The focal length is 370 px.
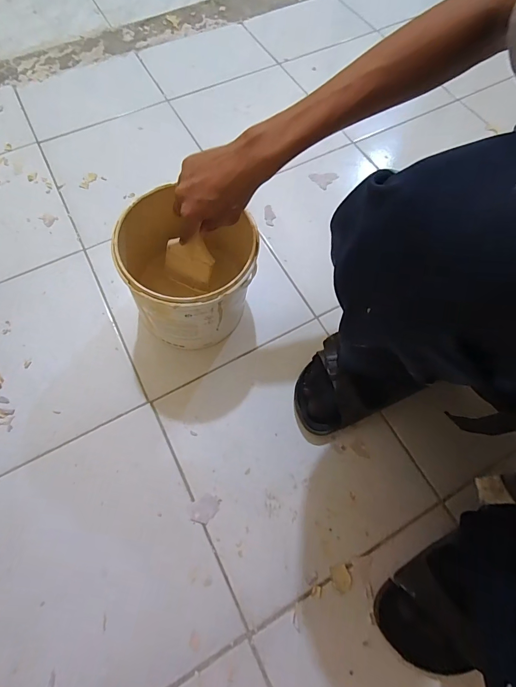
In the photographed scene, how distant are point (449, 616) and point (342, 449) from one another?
20.1 cm

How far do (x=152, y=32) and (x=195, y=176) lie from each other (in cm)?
79.1

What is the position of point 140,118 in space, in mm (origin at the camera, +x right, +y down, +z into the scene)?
(-261, -500, 727)

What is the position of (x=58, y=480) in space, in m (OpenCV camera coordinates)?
(-0.276, 0.184, 0.510)

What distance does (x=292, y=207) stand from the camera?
2.312 feet

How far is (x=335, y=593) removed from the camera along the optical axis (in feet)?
1.734

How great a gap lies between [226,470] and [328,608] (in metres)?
0.196

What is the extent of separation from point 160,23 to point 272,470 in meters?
1.084

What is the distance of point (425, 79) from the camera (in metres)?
0.343

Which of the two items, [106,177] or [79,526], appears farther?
[106,177]

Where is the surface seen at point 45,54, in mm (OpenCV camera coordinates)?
(-526, -716, 762)

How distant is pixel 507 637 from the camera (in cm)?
39.4

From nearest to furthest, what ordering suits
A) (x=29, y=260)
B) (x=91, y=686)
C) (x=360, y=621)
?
(x=91, y=686)
(x=360, y=621)
(x=29, y=260)

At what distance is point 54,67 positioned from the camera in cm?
74.8

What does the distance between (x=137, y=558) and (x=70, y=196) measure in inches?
24.15

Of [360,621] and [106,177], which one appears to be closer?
[360,621]

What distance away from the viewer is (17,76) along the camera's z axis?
0.724 meters

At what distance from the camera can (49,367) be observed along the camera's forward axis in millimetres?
551

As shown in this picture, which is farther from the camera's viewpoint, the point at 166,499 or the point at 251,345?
the point at 251,345

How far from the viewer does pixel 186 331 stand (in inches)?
20.58

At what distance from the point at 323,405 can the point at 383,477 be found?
133 millimetres

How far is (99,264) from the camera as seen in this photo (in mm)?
607

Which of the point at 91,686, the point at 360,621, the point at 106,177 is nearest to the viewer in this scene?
the point at 91,686
